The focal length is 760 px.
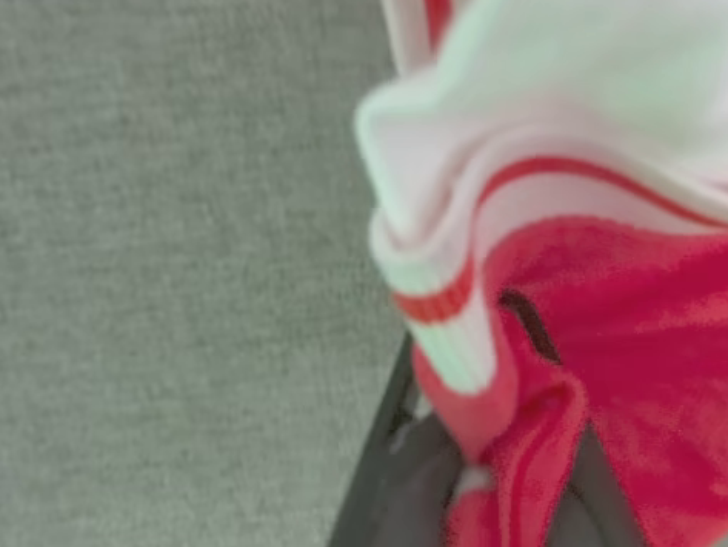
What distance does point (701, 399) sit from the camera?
0.113m

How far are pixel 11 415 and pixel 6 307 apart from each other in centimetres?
1.9

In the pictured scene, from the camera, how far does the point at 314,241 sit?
114 millimetres

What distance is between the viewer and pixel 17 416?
0.425 feet

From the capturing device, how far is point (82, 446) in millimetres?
132

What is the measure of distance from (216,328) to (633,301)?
63mm

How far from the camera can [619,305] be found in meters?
0.110

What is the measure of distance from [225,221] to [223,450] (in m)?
0.040

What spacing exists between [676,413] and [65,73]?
10.2 cm

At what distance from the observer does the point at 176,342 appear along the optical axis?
12.3 cm

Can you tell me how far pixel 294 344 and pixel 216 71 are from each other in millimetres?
43

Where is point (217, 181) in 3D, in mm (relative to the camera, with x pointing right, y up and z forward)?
(-21, 14, 112)

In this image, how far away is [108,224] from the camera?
0.380 feet

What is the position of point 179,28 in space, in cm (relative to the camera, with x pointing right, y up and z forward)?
(-2.5, 3.4, 10.5)

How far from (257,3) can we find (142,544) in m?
0.094

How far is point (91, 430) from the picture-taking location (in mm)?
130

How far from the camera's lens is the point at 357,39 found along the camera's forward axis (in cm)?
10.3

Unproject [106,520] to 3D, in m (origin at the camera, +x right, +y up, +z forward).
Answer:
(-0.042, -0.041, 0.139)
